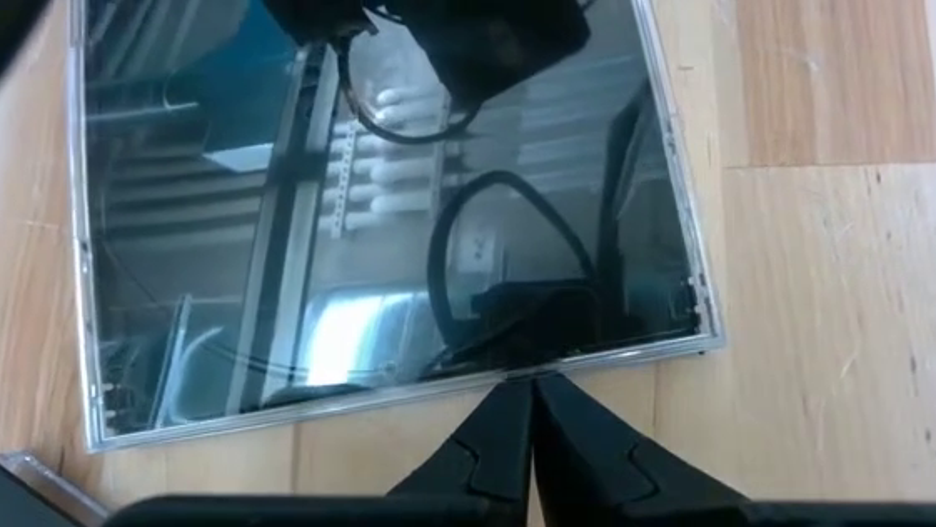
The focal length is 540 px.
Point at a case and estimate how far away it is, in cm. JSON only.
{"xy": [256, 214], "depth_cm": 11.4}
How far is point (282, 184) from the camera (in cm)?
11.4
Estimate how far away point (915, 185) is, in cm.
9.6
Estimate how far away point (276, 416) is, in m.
0.108
